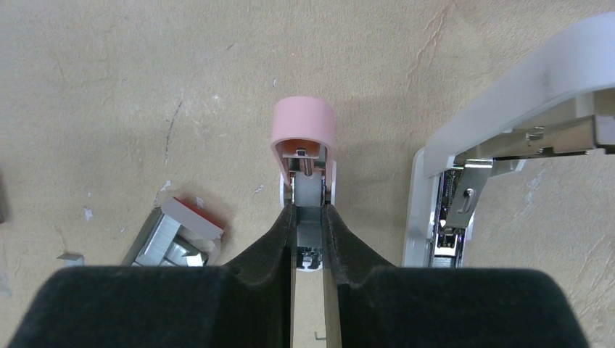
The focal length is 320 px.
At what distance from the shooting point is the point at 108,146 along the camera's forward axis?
0.589 ft

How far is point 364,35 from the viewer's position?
15.9 cm

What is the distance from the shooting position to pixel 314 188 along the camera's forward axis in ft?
0.499

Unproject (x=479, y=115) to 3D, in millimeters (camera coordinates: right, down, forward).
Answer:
(51, -20, 97)

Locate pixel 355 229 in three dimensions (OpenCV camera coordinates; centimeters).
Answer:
(2.4, 2.9, 18.2)

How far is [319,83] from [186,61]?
2.82 inches

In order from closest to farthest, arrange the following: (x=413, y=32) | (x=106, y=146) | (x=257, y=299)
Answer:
(x=257, y=299)
(x=413, y=32)
(x=106, y=146)

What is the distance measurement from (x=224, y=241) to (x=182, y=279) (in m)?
0.162

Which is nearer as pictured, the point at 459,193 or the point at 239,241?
the point at 459,193

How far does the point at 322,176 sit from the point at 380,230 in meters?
0.057

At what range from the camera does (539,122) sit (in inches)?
2.98

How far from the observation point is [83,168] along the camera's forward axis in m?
0.183

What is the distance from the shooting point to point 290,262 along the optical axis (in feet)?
0.282

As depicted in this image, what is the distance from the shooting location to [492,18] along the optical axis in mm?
154

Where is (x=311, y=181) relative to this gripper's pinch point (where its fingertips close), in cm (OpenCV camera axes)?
(0.1, -1.4, 0.2)

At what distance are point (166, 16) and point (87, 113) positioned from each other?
0.071 m

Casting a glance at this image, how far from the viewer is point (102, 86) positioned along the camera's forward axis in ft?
0.564

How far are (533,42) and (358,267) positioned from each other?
0.154 meters

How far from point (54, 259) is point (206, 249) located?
102 millimetres

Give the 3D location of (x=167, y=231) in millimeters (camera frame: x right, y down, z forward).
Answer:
(-82, 30, 177)

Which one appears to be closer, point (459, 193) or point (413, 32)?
point (459, 193)

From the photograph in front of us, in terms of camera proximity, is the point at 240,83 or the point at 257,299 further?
the point at 240,83

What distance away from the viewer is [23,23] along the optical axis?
6.56 inches

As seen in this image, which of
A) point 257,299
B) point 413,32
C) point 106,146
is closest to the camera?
point 257,299

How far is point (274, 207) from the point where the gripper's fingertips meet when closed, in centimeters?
3.9

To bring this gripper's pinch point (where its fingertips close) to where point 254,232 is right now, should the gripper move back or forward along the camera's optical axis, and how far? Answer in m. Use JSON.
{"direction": "forward", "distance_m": 0.036}

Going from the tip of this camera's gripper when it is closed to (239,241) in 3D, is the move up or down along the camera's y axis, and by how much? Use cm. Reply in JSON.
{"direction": "down", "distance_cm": 2.2}
